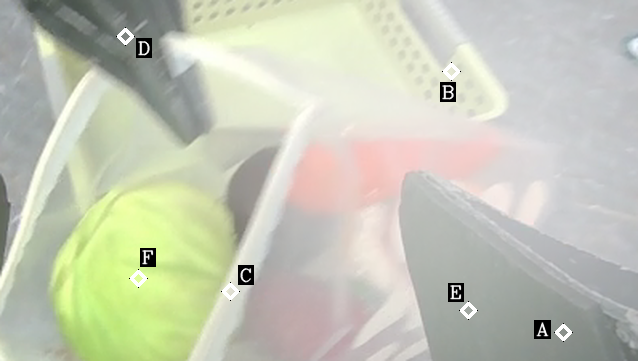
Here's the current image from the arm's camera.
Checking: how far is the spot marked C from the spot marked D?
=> Around 8.5 centimeters, point to point.
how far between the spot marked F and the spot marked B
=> Close to 31.4 centimeters.
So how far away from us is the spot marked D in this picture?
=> I'd estimate 20.9 centimeters.
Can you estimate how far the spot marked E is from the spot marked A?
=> roughly 3.1 centimeters
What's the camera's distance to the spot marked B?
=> It's about 52.7 centimeters away.
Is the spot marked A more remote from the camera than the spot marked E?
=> No.
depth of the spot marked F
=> Its depth is about 29.5 centimeters.
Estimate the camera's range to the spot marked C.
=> That's 20.6 centimeters.
